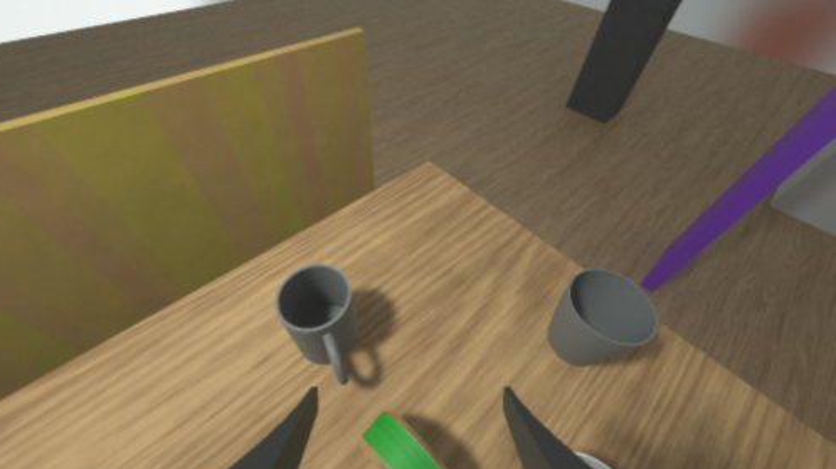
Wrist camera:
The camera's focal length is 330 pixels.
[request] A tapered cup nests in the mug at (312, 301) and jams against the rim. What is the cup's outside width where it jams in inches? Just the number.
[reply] 2.6
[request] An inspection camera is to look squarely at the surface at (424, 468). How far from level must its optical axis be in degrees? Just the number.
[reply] 73
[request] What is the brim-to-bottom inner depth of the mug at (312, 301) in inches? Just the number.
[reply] 3.4
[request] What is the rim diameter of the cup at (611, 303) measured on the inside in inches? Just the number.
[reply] 3.1
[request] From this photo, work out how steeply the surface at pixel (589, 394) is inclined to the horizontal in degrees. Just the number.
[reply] 0
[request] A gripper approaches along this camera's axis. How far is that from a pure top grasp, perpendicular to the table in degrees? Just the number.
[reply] 39
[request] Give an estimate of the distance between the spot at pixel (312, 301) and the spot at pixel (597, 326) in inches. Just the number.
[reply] 13.3
